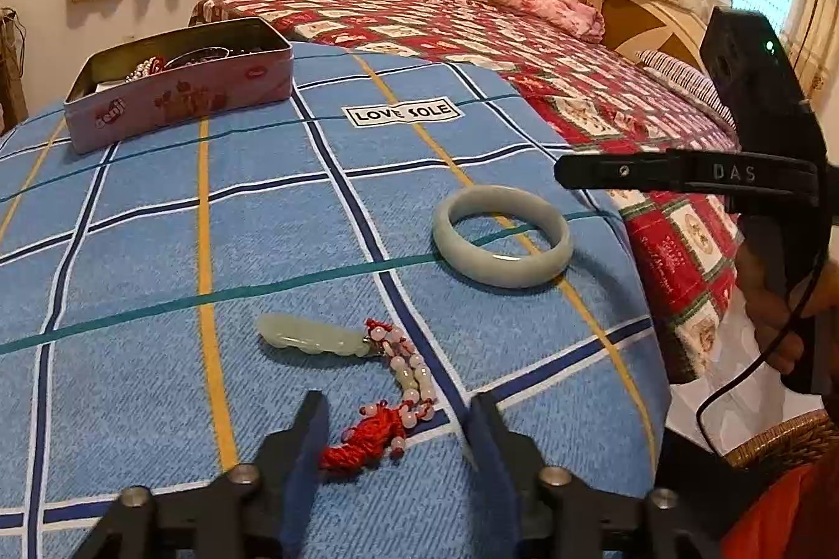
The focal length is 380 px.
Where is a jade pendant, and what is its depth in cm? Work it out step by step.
Pixel: (317, 338)
Opposite edges: (256, 326), (373, 347)
Size in pixels = sqrt((373 - 256)**2 + (347 - 326)**2) = 119 px
True size ~ 4.5 cm
Depth = focal length * true size / size in pixels = 380 * 4.5 / 119 = 14.4 cm
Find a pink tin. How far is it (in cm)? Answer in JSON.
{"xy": [182, 88], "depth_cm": 22.7}
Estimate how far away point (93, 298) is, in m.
0.13
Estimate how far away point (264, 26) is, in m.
0.31
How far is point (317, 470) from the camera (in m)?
0.10
